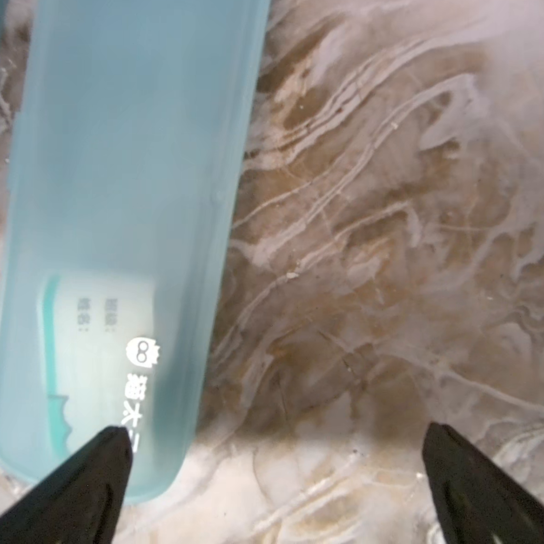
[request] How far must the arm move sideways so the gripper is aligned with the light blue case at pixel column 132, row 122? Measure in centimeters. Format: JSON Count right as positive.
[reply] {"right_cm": -5.0}
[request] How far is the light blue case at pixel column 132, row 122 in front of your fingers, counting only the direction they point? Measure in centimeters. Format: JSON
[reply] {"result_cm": 5.0}
